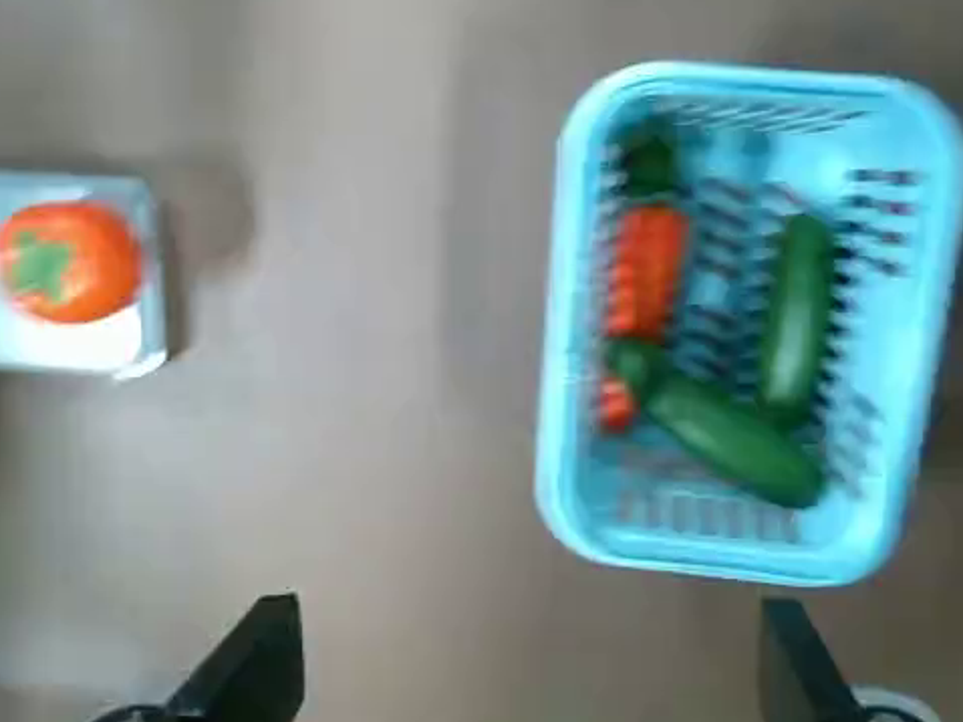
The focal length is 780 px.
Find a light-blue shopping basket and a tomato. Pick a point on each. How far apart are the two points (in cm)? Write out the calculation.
Light-blue shopping basket: pixel (865, 152), depth: about 48.9 cm
Tomato: pixel (63, 257), depth: about 49.5 cm
Offset in the image plane: about 51.4 cm
Depth offset = 49.5 - 48.9 = 0.6 cm
Straight-line distance = sqrt(offset in the image plane^2 + depth offset^2) = sqrt(51.4^2 + 0.6^2) = 51.4 cm
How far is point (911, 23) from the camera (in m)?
0.51
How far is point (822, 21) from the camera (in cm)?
51.3
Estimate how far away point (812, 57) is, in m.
0.52
